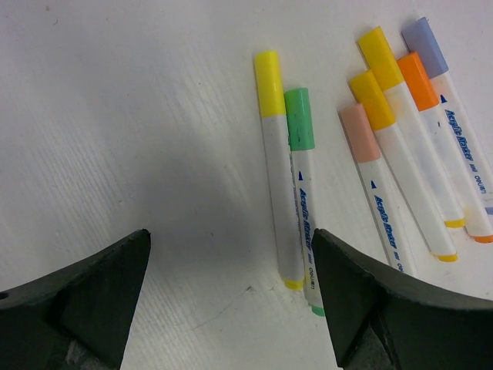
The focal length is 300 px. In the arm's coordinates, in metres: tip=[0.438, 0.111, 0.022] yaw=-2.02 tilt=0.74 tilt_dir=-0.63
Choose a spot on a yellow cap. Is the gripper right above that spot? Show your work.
Yellow cap: at (373, 45)
Where the gripper would land: (231, 230)
Offset right in the image ≈ 0.072 m
Offset up in the image ≈ 0.097 m
Image right, in the arm's axes = (cos(yaw), sin(yaw)) = (cos(-2.02), sin(-2.02)) = (-0.434, -0.901)
Image up, in the arm's axes = (-sin(yaw), cos(yaw)) = (0.901, -0.434)
Move = offset right · image right + offset up · image up = 0.072 · (-0.434, -0.901) + 0.097 · (0.901, -0.434) = (0.056, -0.107) m
Goal = tip + move = (0.438, 0.111) + (0.056, -0.107) = (0.494, 0.004) m
Distance to move = √(0.056² + (-0.107)²) = 0.121 m
Lined up (within 0.02 m)? 0.121 ≥ 0.02, so no
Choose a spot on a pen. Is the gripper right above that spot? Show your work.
Pen: at (267, 68)
Where the gripper would land: (231, 230)
Offset right in the image ≈ 0.016 m
Offset up in the image ≈ 0.082 m
Image right, in the arm's axes = (cos(yaw), sin(yaw)) = (cos(-2.02), sin(-2.02)) = (-0.434, -0.901)
Image up, in the arm's axes = (-sin(yaw), cos(yaw)) = (0.901, -0.434)
Move = offset right · image right + offset up · image up = 0.016 · (-0.434, -0.901) + 0.082 · (0.901, -0.434) = (0.067, -0.050) m
Goal = tip + move = (0.438, 0.111) + (0.067, -0.050) = (0.505, 0.061) m
Distance to move = √(0.067² + (-0.050)²) = 0.084 m
Lined up (within 0.02 m)? 0.084 ≥ 0.02, so no
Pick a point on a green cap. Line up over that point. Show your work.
Green cap: at (298, 112)
Where the gripper would land: (231, 230)
Offset right in the image ≈ 0.032 m
Offset up in the image ≈ 0.062 m
Image right, in the arm's axes = (cos(yaw), sin(yaw)) = (cos(-2.02), sin(-2.02)) = (-0.434, -0.901)
Image up, in the arm's axes = (-sin(yaw), cos(yaw)) = (0.901, -0.434)
Move = offset right · image right + offset up · image up = 0.032 · (-0.434, -0.901) + 0.062 · (0.901, -0.434) = (0.042, -0.056) m
Goal = tip + move = (0.438, 0.111) + (0.042, -0.056) = (0.480, 0.055) m
Distance to move = √(0.042² + (-0.056)²) = 0.070 m
Lined up to begin with (within 0.02 m)? 0.070 ≥ 0.02, so no
